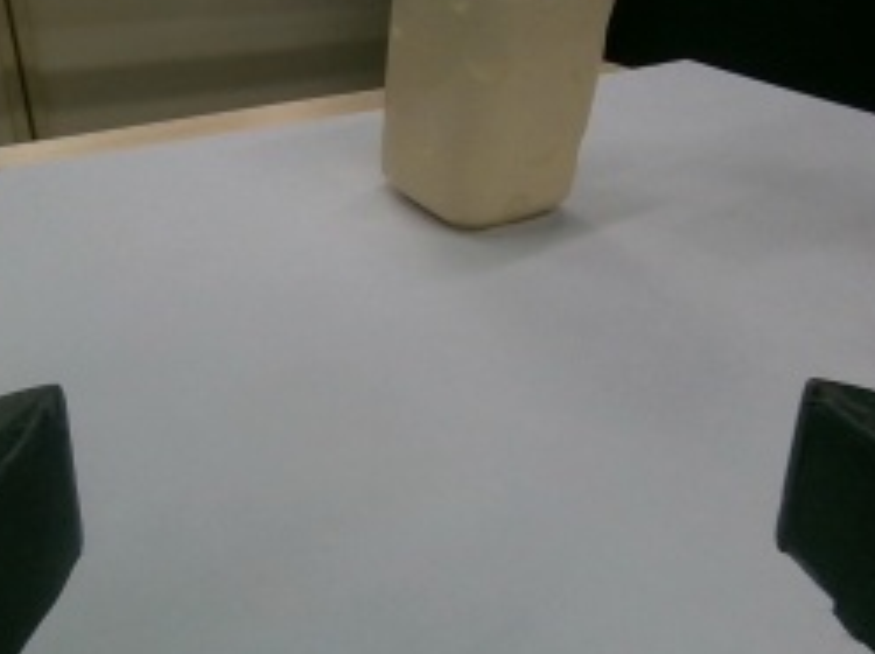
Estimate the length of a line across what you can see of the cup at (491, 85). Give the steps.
Actual size ≈ 9.7 cm
Opposite edges: (388, 75), (593, 96)
Size in pixels = sqrt((593 - 388)^2 + (96 - 75)^2) = 206 px
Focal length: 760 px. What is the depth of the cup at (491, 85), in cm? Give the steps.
Depth = focal length * actual size / size in pixels = 760 * 9.7 / 206 = 35.8 cm
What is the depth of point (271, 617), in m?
0.189
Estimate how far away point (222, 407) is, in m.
0.254
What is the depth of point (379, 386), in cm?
26.8
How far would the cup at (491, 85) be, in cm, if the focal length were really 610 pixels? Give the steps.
Depth = focal length * actual size / size in pixels = 610 * 9.7 / 206 = 28.7 cm
